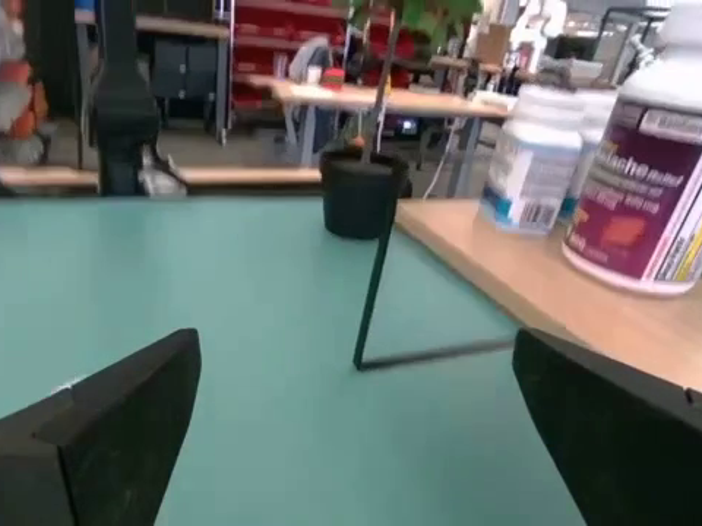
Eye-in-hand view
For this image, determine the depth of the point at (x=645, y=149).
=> About 0.233 m from the camera.
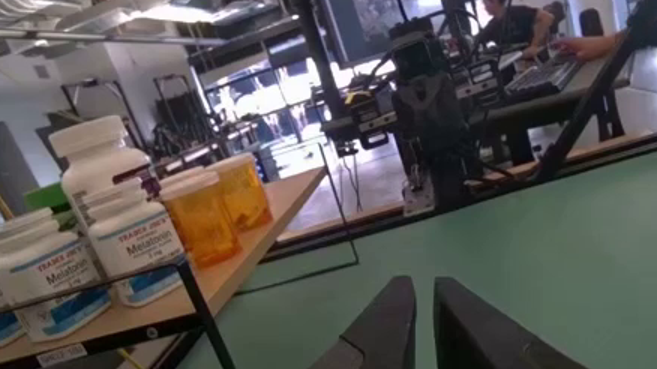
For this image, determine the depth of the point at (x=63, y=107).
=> About 5.467 m from the camera.
